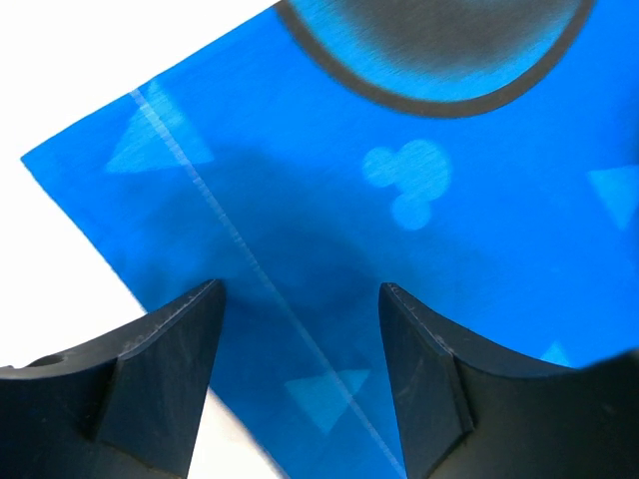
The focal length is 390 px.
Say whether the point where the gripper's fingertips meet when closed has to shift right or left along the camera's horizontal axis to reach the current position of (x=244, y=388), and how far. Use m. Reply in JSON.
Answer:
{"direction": "left", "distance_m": 0.023}

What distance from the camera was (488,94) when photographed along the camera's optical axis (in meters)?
0.151

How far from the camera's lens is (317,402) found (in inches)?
6.36

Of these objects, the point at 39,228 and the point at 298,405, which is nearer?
the point at 39,228

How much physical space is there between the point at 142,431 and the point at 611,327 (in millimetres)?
198

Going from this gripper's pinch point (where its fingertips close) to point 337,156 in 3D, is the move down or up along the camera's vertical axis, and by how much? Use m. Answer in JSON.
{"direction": "up", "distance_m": 0.050}

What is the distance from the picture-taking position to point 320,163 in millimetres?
145

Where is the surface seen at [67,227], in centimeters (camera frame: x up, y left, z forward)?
(0.7, 8.7, 13.5)

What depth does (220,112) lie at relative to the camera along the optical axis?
135 millimetres

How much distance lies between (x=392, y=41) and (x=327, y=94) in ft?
0.101

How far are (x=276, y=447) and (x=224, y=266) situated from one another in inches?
3.16

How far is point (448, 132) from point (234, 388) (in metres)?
0.131

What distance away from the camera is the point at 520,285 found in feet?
0.548

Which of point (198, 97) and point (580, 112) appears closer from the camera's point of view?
point (198, 97)

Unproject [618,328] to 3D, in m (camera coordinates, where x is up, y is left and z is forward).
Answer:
(-0.038, -0.140, 0.178)

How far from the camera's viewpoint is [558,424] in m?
0.046

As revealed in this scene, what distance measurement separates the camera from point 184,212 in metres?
0.139

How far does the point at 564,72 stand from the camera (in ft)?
0.507

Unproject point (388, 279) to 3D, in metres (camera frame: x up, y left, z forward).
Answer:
(-0.014, -0.029, 0.157)

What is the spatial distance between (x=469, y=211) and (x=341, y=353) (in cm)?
7.8

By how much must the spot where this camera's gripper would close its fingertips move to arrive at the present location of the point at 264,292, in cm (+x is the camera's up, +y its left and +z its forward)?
(-0.1, 1.4, 0.0)

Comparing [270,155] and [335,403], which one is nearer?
[270,155]

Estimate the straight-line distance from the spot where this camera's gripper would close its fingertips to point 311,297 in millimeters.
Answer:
6

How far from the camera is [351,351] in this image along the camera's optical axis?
0.524 feet

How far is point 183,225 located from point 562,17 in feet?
0.544
